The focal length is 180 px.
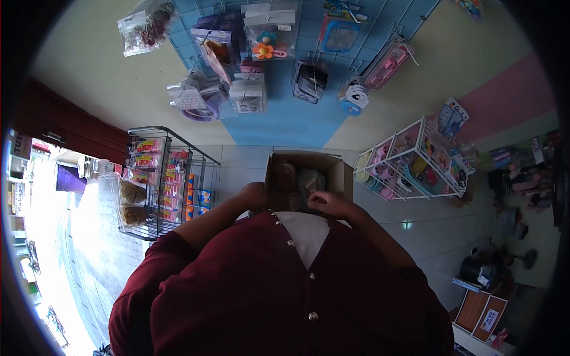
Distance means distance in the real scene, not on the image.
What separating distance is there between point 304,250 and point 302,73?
463 mm

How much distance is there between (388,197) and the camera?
4.086 feet

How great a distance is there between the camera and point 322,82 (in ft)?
1.460

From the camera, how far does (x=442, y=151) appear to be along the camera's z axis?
62.2 cm

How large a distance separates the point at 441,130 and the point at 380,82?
1.486 ft

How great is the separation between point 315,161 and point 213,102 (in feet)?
1.252

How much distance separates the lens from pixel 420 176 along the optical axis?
841mm

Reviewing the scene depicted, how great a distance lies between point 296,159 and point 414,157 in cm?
67.5

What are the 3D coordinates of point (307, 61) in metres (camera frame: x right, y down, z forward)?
(0.062, -0.361, 0.445)

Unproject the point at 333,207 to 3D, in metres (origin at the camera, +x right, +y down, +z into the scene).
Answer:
(0.123, 0.059, 0.461)

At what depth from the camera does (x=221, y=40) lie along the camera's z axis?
0.860 feet

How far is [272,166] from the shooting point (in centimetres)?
60.1

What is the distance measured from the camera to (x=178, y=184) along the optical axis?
2.607 feet

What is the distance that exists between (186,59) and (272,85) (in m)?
0.325

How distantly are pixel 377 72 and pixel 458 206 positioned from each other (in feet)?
6.222

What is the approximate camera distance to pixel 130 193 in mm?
511

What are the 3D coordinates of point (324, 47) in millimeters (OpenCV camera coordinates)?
(79, -285, 294)

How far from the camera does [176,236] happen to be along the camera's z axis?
0.315 meters
